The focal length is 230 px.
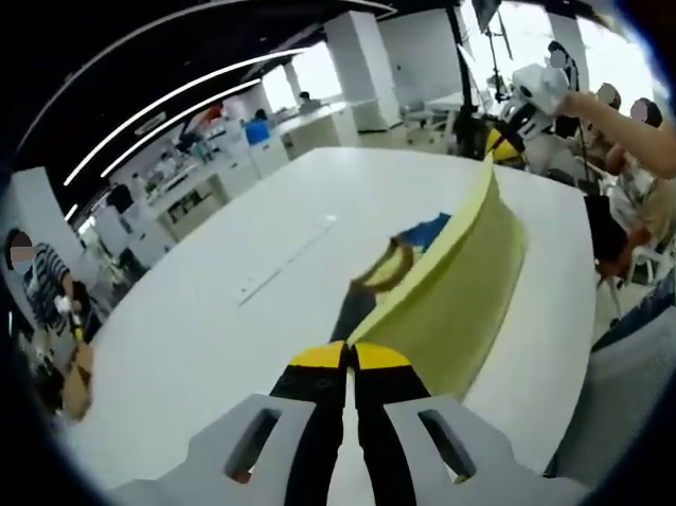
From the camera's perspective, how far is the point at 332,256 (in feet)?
1.451

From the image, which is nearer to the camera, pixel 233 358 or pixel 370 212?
pixel 233 358

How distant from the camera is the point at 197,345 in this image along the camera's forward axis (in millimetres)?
364

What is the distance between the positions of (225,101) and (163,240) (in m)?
4.961

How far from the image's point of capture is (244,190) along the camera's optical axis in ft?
6.986

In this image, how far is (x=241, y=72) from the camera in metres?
3.937

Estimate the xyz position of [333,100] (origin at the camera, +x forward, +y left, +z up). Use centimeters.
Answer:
(422.1, 14.4, 343.4)

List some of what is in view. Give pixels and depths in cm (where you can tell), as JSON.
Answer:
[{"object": "white table", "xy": [211, 317], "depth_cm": 41.4}, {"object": "pale yellow garment", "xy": [465, 284]}]

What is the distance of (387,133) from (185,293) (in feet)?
12.874

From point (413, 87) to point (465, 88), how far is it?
13.224 ft

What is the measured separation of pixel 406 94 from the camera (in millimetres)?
3414

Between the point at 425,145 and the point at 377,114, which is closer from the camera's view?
the point at 425,145

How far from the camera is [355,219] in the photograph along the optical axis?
51.0 centimetres

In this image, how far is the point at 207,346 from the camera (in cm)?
35.7

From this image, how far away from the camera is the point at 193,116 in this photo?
420.2cm

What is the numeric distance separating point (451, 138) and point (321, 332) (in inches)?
96.70

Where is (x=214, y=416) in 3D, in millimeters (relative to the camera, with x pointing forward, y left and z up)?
(246, 199, -259)

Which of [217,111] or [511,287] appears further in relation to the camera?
[217,111]
